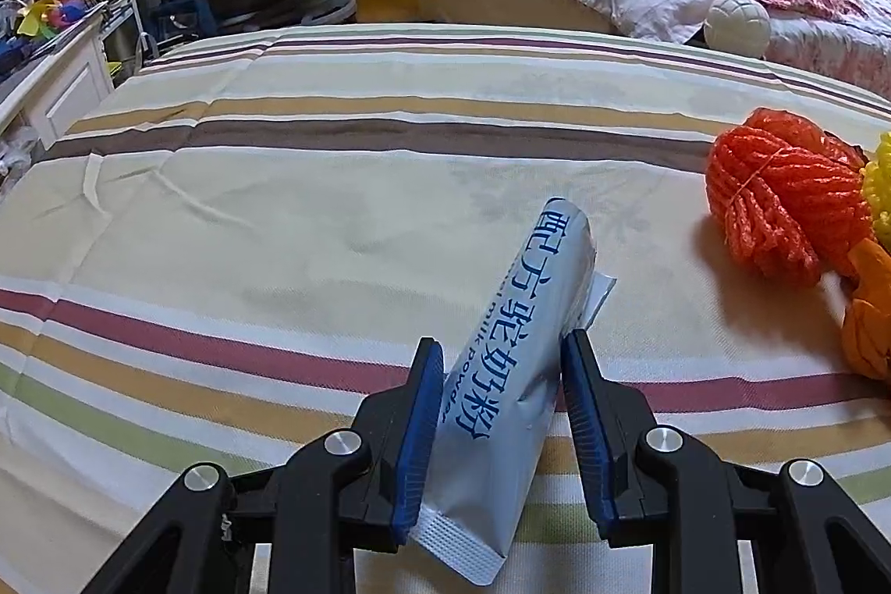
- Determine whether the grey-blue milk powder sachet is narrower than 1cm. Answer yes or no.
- No
